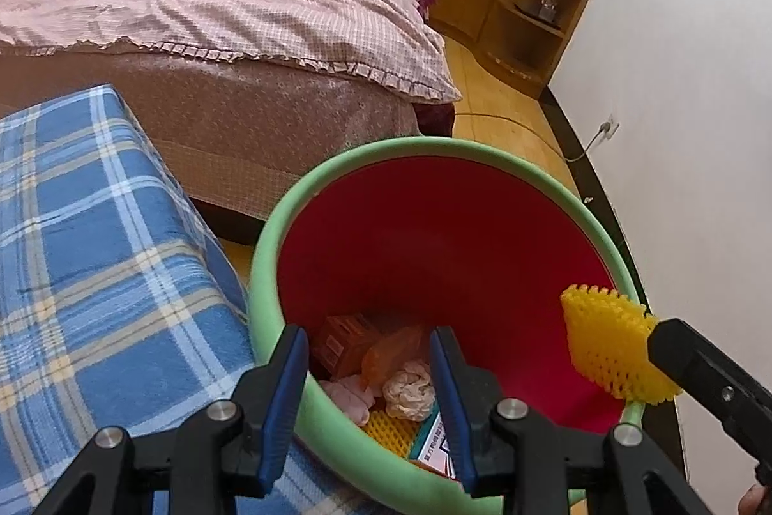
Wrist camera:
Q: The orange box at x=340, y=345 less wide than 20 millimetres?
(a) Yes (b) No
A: b
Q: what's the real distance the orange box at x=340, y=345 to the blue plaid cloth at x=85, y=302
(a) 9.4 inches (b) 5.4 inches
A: a
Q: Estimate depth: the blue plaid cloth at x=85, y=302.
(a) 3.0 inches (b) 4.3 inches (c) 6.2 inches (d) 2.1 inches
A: c
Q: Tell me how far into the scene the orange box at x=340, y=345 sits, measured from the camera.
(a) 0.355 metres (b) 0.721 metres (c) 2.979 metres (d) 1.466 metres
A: a
